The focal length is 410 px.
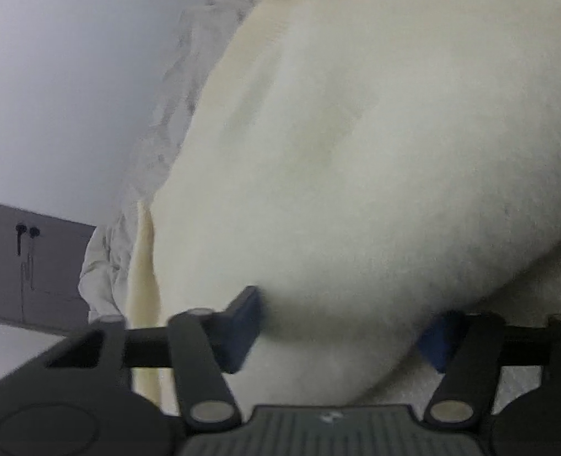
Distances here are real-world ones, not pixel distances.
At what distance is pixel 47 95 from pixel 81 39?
23.1 cm

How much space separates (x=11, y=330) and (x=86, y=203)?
42.47 inches

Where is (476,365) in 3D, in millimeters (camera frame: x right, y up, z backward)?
(36, -27, -69)

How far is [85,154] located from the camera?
1347mm

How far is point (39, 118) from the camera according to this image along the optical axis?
120.6 centimetres

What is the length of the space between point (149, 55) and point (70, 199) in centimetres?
67.0

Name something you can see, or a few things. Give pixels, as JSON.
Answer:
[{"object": "cream fleece garment", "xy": [410, 142]}]

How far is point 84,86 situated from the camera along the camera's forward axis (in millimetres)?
1171

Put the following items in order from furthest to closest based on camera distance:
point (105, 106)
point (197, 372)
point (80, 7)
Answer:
point (105, 106) > point (80, 7) > point (197, 372)

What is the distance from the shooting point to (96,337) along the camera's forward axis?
86 mm

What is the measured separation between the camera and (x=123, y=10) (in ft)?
3.363

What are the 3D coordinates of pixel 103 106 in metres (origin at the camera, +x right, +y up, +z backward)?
(-0.593, 0.387, -1.235)

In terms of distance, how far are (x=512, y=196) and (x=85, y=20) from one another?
127.7 centimetres

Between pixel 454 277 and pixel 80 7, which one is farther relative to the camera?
pixel 80 7

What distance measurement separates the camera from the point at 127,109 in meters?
1.264

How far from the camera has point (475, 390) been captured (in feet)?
0.202

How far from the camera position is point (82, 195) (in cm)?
147.5

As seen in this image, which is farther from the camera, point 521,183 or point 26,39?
point 26,39
